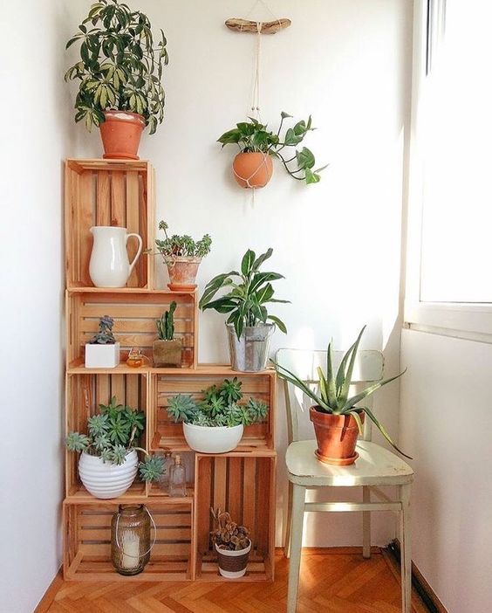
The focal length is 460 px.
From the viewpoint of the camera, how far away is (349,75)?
1.98 metres

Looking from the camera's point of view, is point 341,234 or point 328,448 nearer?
point 328,448

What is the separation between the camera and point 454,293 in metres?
1.63

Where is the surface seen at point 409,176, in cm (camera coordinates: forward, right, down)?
(200, 71, -56)

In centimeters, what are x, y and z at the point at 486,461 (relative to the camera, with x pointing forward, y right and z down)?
(135, 70, 45)

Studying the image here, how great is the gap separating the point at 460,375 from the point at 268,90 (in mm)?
1378

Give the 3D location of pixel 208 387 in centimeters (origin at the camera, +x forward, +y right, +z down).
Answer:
(198, -16, 35)

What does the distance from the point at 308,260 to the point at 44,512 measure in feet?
4.60

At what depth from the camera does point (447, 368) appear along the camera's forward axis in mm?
1576

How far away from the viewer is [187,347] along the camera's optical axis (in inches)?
78.5

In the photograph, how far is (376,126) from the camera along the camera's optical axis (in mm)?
2000

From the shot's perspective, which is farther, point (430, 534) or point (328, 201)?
point (328, 201)

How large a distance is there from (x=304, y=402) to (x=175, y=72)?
1520mm

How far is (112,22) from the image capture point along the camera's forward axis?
6.07 feet

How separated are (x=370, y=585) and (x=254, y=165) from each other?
1706 millimetres

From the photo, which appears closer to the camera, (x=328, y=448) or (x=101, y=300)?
(x=328, y=448)

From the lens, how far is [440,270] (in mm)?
1751

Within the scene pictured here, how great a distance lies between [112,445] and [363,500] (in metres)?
1.06

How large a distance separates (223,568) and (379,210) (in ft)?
5.26

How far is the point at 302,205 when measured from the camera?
6.55 ft

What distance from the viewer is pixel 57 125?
5.65ft
